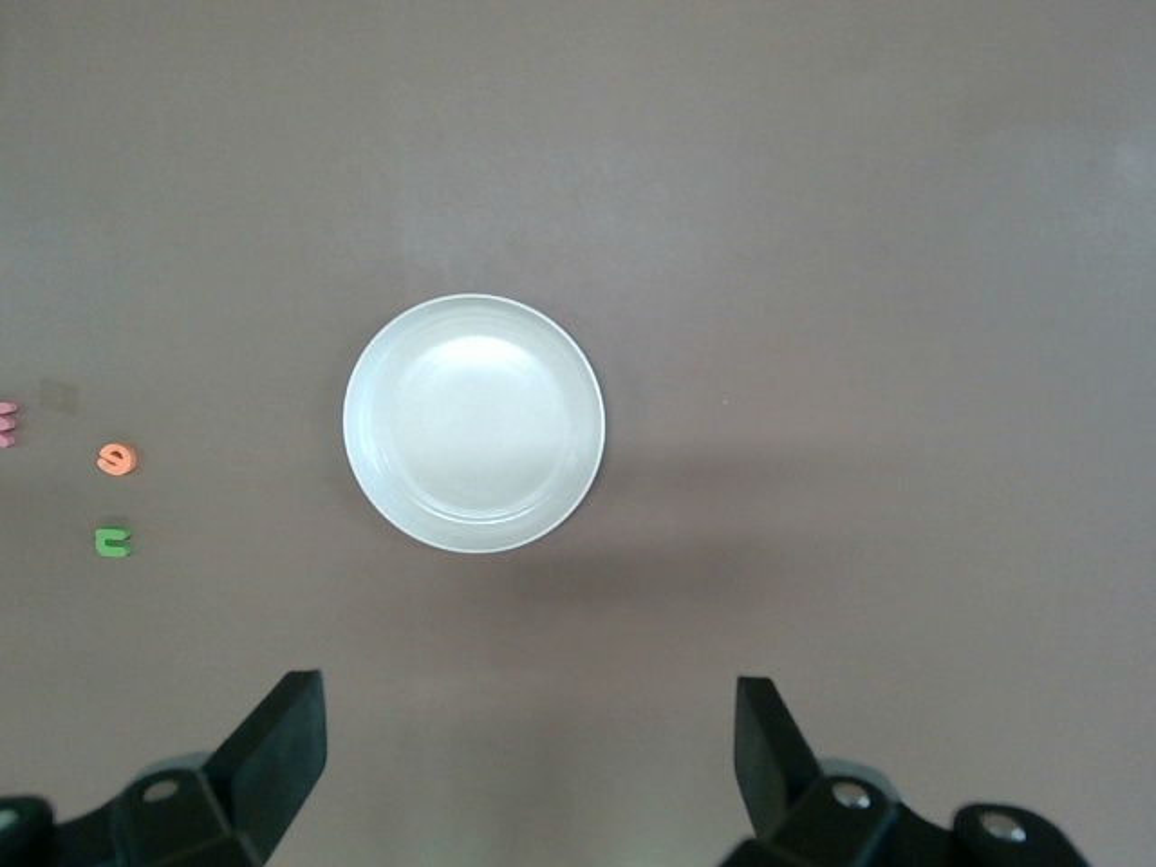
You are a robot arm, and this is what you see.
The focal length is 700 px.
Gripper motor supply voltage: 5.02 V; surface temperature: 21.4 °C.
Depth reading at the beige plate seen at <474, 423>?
54.9 cm

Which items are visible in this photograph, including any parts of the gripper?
A white plate, three colored letter-shaped pieces, and two black gripper fingers.

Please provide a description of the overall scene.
A round white plate rests on a plain grayish-brown surface. Small pink, orange, and green letter-shaped pieces lie near the left edge, the pink one being partly cut off. Two black gripper fingers extend into view from the bottom.

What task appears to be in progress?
Possibly a tabletop pick-and-place task; no object is being grasped yet.

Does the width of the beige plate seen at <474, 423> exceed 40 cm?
no

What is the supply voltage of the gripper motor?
5.02 V

